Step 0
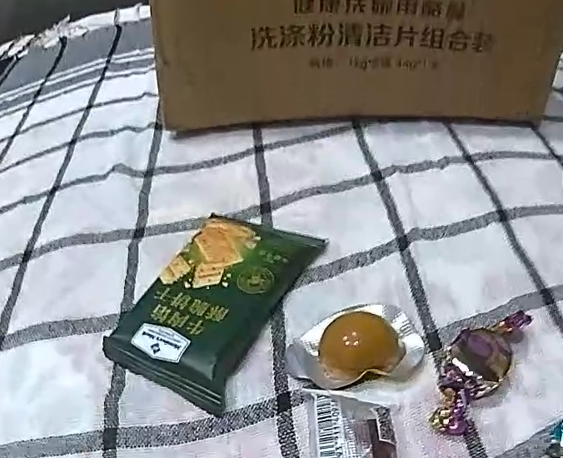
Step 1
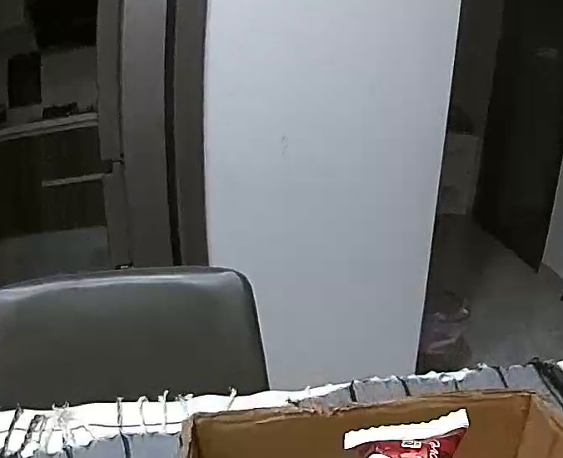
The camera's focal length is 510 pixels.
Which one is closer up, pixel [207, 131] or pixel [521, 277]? pixel [207, 131]
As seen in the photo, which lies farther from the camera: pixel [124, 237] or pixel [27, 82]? pixel [27, 82]
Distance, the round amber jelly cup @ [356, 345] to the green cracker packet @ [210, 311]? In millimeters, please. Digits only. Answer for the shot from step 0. 53
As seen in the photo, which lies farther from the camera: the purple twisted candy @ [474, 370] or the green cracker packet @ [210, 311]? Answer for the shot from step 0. green cracker packet
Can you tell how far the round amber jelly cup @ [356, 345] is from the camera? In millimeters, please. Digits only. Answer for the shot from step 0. 161
